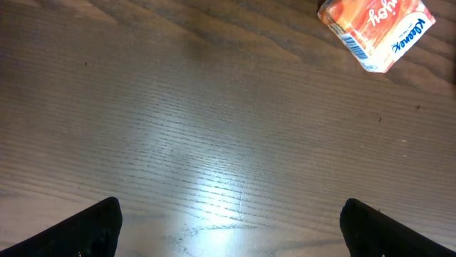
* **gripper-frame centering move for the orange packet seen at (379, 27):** right 11.6 cm, up 6.5 cm
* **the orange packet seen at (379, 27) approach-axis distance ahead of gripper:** 12.2 cm
